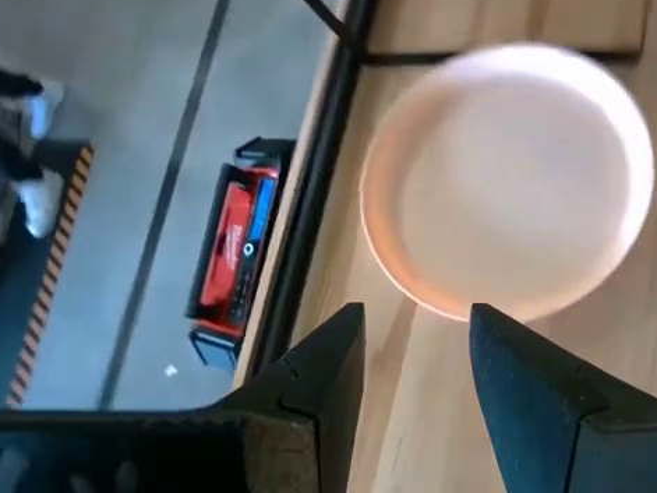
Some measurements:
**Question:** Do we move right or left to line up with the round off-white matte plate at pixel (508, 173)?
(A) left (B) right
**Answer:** B

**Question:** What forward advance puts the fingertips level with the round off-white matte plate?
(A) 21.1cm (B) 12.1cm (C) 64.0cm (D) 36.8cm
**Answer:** A

